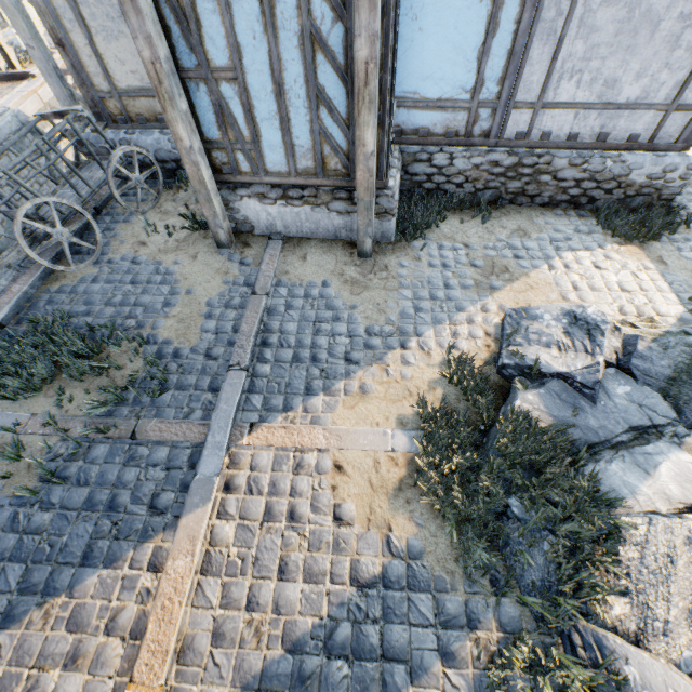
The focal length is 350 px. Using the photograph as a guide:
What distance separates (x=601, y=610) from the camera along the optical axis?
9.50ft

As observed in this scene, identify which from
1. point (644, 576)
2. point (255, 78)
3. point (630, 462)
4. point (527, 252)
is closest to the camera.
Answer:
point (644, 576)

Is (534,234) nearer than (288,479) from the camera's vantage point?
No

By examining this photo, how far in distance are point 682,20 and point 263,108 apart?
5.83 m

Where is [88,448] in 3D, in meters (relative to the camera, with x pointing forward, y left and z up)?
(4.18, 3.11, -1.23)

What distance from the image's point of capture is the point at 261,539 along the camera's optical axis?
11.6ft

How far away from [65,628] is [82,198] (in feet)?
20.9

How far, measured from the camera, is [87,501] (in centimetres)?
381

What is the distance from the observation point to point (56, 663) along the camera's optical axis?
301 cm

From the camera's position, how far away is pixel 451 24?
5059 millimetres

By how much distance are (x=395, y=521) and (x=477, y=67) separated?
21.7ft

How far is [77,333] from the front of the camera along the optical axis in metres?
5.08

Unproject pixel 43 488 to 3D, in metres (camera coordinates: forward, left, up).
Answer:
(3.91, 3.42, -1.61)

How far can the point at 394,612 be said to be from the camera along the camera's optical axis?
3.13 metres

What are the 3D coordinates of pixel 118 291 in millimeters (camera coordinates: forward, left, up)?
(5809, 3821, 917)

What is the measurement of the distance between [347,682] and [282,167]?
6.34m

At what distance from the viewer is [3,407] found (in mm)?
4559

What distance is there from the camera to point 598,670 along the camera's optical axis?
103 inches

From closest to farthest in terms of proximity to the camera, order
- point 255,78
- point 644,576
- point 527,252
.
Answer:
point 644,576
point 255,78
point 527,252

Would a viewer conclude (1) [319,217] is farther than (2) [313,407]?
Yes

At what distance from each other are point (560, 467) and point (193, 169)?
6162 millimetres

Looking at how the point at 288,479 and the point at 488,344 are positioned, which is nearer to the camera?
the point at 288,479

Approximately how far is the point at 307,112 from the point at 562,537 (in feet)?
19.4
